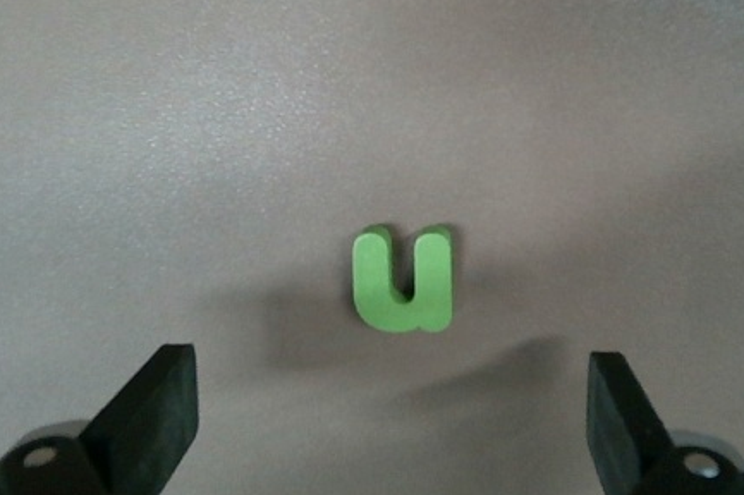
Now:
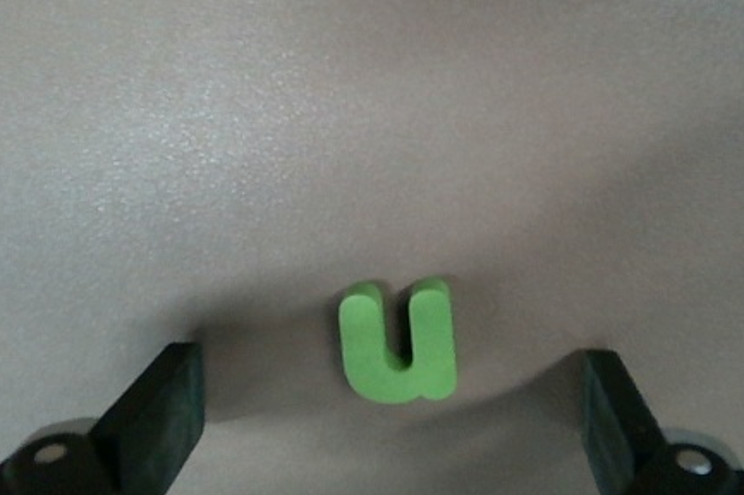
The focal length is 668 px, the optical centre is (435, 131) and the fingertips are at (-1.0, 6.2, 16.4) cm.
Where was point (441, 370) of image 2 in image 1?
[439, 307]
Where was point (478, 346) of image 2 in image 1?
[474, 291]
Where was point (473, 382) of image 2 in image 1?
[467, 322]
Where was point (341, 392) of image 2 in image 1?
[348, 319]
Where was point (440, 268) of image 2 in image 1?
[446, 219]
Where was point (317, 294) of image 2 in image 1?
[331, 235]
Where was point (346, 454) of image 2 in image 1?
[349, 379]
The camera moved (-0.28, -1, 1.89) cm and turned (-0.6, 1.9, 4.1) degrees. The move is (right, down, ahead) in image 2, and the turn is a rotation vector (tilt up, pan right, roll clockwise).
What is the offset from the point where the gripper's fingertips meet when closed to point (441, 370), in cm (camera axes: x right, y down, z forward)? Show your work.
Same point in image 1: (439, 307)
Lens distortion: small
Corrected for the turn = (439, 307) rotated by (0.6, -1.9, -4.1) degrees = (429, 300)
Parallax in y = 300 - 370 = -70 px
Pixels from centre = 300 - 131 = 169 px
Depth = (focal length × move down - pixels from centre × move ahead) / parallax = (668 × (-1) - 169 × 1.89) / (-70) = (-668 - 319.41) / (-70) = -987.41 / (-70) = 14.1 cm
Right of the camera = (x - centre x) × depth / focal length = (441 - 435) × 14.1 / 668 = 0.1 cm
Down from the camera = (y - centre y) × depth / focal length = (370 - 131) × 14.1 / 668 = 5.0 cm
Offset = (right, down, depth) - fingertips = (0.1, 5.0, 14.1) - (-1.0, 6.2, 16.4) = (1.1, -1.2, -2.3) cm
Between the fingers? maybe
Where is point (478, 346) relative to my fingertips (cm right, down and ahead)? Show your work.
Same point in image 1: (474, 291)
Lens distortion: small
Corrected for the turn = (474, 291) rotated by (0.6, -1.9, -4.1) degrees = (463, 281)
Parallax in y = 281 - 346 = -65 px
Pixels from centre = 281 - 131 = 150 px
Depth = (focal length × move down - pixels from centre × move ahead) / parallax = (668 × (-1) - 150 × 1.89) / (-65) = (-668 - 283.5) / (-65) = -951.5 / (-65) = 14.6 cm
Right of the camera = (x - centre x) × depth / focal length = (478 - 435) × 14.6 / 668 = 0.9 cm
Down from the camera = (y - centre y) × depth / focal length = (346 - 131) × 14.6 / 668 = 4.7 cm
Offset = (right, down, depth) - fingertips = (0.9, 4.7, 14.6) - (-1.0, 6.2, 16.4) = (1.9, -1.5, -1.8) cm
Between the fingers? maybe
